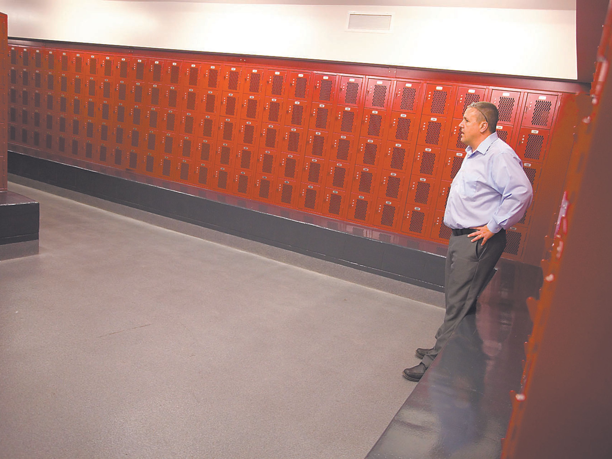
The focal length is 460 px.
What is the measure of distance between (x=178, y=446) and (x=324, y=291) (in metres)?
2.23

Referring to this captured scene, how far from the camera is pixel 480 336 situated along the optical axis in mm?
2132

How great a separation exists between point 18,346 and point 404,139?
12.1ft

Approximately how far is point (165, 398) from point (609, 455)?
1.94 metres

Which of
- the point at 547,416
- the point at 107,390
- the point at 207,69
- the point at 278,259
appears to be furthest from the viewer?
the point at 207,69

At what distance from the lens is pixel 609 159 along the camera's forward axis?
54 cm

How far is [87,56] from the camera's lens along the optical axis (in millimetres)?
6518

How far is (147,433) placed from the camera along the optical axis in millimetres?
1887

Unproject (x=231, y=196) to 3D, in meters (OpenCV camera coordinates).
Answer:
(-0.89, -0.39, 5.47)

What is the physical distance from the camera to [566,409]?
60cm

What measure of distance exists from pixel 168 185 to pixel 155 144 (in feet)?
2.77

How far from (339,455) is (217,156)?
4.41 m

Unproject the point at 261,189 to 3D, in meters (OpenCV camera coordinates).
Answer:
(-0.53, -0.48, 5.47)

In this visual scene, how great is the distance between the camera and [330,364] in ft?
8.82

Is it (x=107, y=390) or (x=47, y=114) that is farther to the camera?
(x=47, y=114)

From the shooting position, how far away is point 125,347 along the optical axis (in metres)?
2.57

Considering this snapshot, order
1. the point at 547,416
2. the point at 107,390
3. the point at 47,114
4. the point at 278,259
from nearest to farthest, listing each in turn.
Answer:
the point at 547,416, the point at 107,390, the point at 278,259, the point at 47,114

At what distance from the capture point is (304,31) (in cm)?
505

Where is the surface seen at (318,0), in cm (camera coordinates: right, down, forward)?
(13, -243, 488)

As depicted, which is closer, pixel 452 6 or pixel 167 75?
pixel 452 6

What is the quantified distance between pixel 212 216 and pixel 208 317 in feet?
6.67

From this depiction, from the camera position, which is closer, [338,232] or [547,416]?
[547,416]

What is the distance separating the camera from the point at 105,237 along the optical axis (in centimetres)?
462
